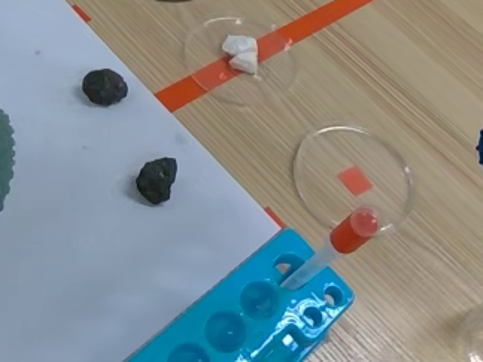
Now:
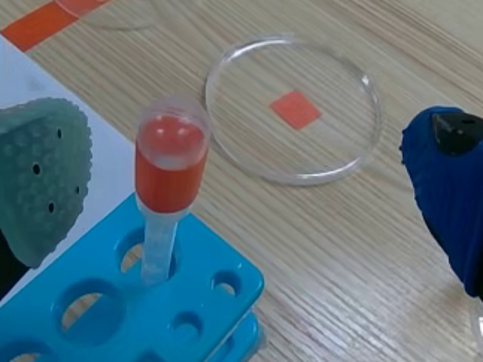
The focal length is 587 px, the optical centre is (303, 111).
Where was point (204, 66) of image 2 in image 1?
[294, 139]
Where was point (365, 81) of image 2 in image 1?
[404, 165]
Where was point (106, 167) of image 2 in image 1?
[227, 205]
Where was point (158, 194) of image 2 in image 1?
[349, 245]
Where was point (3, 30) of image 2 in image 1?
[156, 93]
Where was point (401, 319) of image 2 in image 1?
[416, 337]
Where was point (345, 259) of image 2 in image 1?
[382, 292]
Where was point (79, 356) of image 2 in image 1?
[255, 324]
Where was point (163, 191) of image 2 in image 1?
[352, 244]
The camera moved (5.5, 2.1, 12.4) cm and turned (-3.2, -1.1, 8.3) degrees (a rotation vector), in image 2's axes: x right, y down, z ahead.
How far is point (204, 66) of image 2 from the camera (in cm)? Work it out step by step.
Match in image 1: (294, 139)
Lens distortion: small
With the camera's turn undone = (294, 139) rotated by (3.2, 1.1, -8.3) degrees = (307, 106)
Parallax in x = 307 - 204 = 103 px
Pixels from centre = 307 - 303 = 4 px
Depth = (focal length * move right - pixels from centre * move ahead) / parallax = (587 * 5.5 - 4 * 12.4) / 103 = (3228.5 - 49.6) / 103 = 3178.9 / 103 = 30.9 cm
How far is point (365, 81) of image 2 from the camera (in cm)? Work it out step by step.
Match in image 1: (404, 165)
Lens distortion: small
With the camera's turn undone = (404, 165) rotated by (3.2, 1.1, -8.3) degrees = (420, 116)
Parallax in x = 420 - 365 = 55 px
Pixels from centre = 420 - 303 = 117 px
Depth = (focal length * move right - pixels from centre * move ahead) / parallax = (587 * 5.5 - 117 * 12.4) / 55 = (3228.5 - 1450.8) / 55 = 1777.7 / 55 = 32.3 cm
